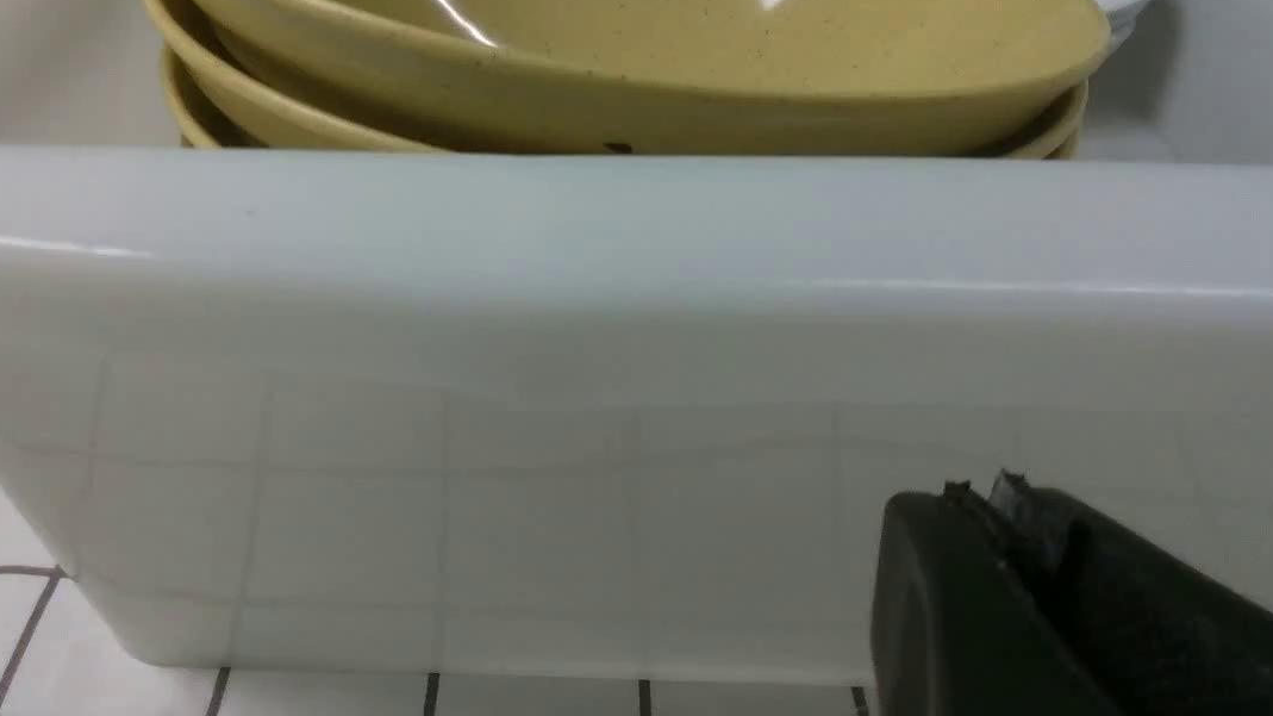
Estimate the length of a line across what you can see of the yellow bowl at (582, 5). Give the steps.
Actual span ≈ 19.1 cm
Edges: (198, 3), (1099, 7)
Span in pixels = √((1099 - 198)² + (7 - 3)²) = 901 px
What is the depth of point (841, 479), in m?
0.18
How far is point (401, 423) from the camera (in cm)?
17.9
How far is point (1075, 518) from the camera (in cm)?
10.6
